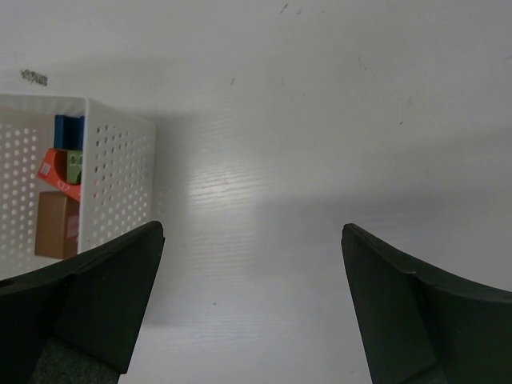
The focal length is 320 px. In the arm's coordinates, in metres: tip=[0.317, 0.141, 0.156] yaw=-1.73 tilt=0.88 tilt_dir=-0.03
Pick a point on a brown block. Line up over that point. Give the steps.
Brown block: pixel (58, 211)
Where the gripper would land: (281, 210)
Error right in the image ≈ -0.197 m
Error up in the image ≈ -0.001 m
Image right, in the arm's axes = (cos(yaw), sin(yaw)) = (cos(-1.73), sin(-1.73)) = (-0.159, -0.987)
Image up, in the arm's axes = (-sin(yaw), cos(yaw)) = (0.987, -0.159)
Move = error right × image right + error up × image up = -0.197 × (-0.159, -0.987) + (-0.001) × (0.987, -0.159) = (0.030, 0.195) m
Target = tip + move = (0.317, 0.141) + (0.030, 0.195) = (0.347, 0.336) m
Length of the move = √(0.030² + 0.195²) = 0.197 m
Already lined up (within 0.02 m)? 0.197 ≥ 0.02, so no
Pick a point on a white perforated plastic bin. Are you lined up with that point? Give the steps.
White perforated plastic bin: pixel (118, 138)
Where the gripper would land: (281, 210)
Error right in the image ≈ -0.118 m
Error up in the image ≈ 0.058 m
Image right, in the arm's axes = (cos(yaw), sin(yaw)) = (cos(-1.73), sin(-1.73)) = (-0.159, -0.987)
Image up, in the arm's axes = (-sin(yaw), cos(yaw)) = (0.987, -0.159)
Move = error right × image right + error up × image up = -0.118 × (-0.159, -0.987) + 0.058 × (0.987, -0.159) = (0.076, 0.107) m
Target = tip + move = (0.317, 0.141) + (0.076, 0.107) = (0.393, 0.248) m
Length of the move = √(0.076² + 0.107²) = 0.131 m
Lined up (within 0.02 m)? 0.131 ≥ 0.02, so no
